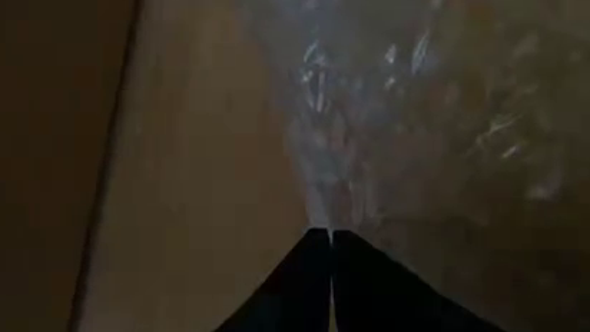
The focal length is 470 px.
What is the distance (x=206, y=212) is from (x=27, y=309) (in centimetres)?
6.5

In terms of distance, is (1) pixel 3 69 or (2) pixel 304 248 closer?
(2) pixel 304 248

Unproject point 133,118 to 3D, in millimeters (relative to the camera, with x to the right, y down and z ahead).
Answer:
(-61, -18, 173)

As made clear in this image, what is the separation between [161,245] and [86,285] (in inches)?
1.33

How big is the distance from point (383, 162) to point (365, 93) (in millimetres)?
22

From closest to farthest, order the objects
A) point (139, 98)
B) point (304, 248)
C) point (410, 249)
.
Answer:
point (304, 248), point (410, 249), point (139, 98)

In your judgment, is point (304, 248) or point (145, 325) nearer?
point (304, 248)

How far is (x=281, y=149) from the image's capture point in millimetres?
148

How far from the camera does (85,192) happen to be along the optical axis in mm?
164

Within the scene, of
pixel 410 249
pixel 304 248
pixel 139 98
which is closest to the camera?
pixel 304 248

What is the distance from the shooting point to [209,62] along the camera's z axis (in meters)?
0.167

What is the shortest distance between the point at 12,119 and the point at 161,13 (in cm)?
7.1

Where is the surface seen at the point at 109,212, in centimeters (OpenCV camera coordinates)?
(-6.7, 1.7, 16.7)

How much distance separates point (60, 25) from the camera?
0.152 meters

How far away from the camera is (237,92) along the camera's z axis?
0.160m

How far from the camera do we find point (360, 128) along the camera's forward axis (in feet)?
0.459

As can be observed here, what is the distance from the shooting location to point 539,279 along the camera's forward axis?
11.5 cm

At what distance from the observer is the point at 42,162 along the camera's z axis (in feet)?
0.487

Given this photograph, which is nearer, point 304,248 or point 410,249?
point 304,248

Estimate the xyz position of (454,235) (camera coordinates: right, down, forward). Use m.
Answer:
(0.042, 0.018, 0.124)

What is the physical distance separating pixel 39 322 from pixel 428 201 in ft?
0.427

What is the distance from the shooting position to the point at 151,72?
6.93 inches

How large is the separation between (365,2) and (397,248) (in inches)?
3.06
